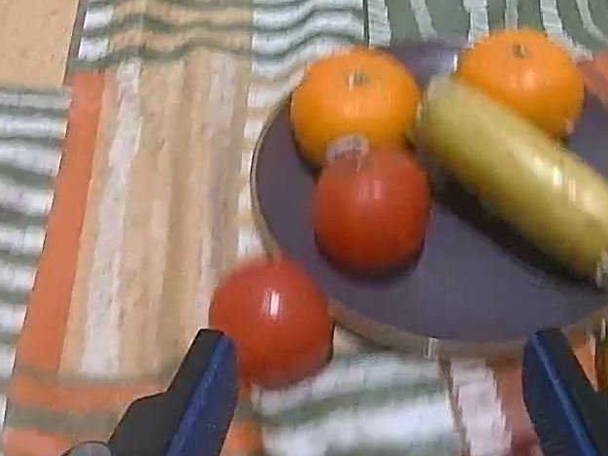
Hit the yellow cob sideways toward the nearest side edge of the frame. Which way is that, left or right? Right
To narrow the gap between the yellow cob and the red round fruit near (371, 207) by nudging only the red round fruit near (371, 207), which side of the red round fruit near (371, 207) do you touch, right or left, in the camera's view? Left
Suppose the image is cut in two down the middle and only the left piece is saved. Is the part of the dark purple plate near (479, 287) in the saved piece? No
